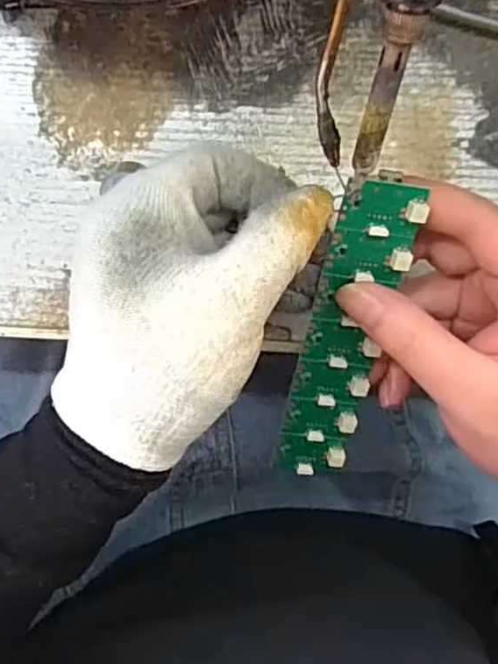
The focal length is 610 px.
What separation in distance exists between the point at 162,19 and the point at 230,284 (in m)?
0.150

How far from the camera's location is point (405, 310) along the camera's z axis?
229mm

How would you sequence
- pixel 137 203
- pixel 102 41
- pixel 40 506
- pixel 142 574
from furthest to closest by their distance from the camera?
pixel 142 574 > pixel 102 41 > pixel 40 506 > pixel 137 203

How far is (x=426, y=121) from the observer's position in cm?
28.3

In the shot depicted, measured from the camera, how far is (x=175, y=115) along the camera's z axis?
0.272 meters

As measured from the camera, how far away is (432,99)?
28.2cm

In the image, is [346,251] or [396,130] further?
[396,130]

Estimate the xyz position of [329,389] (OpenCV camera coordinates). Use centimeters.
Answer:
(3.3, 2.3, 26.8)

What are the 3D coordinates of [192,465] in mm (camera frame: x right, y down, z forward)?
(-37, 81, 394)

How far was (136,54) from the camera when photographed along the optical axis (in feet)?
0.867

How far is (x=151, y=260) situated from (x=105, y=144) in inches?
4.08

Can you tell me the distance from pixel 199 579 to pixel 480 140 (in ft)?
0.949

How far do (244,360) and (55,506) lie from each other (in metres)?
0.086

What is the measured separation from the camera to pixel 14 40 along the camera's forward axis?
25.8 cm

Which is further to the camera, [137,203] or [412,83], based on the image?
[412,83]

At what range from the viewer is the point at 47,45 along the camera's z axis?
26.0 cm

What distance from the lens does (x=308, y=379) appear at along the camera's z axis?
0.264 metres

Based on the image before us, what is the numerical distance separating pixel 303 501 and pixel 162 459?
0.781ft

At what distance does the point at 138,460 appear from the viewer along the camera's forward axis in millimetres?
209

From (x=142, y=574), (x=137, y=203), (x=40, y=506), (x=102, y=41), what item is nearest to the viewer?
(x=137, y=203)

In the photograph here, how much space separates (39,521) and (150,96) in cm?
18.5

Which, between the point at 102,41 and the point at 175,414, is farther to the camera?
the point at 102,41

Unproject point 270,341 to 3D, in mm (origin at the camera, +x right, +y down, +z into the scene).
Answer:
(9, 3, 296)
